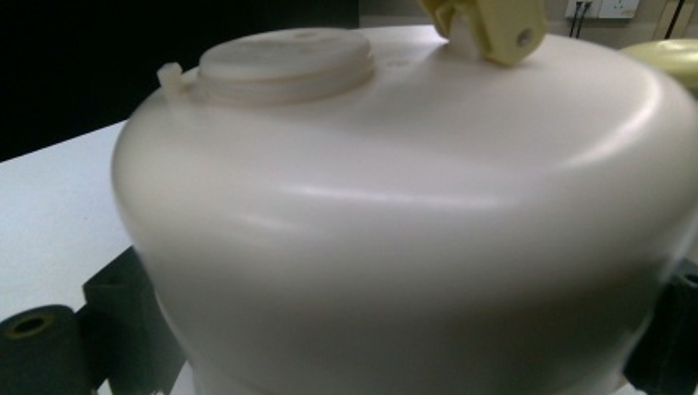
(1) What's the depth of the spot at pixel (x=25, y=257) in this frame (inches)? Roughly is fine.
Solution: Maybe 8 inches.
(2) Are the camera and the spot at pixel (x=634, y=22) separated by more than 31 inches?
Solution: yes
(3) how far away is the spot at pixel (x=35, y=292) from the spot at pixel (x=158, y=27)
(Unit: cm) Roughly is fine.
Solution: approx 74 centimeters
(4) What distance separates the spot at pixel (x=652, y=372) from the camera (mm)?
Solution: I'd estimate 77 millimeters.
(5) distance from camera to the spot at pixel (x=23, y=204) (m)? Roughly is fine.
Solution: Around 0.25 meters.
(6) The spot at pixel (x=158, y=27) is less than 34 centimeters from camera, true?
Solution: no
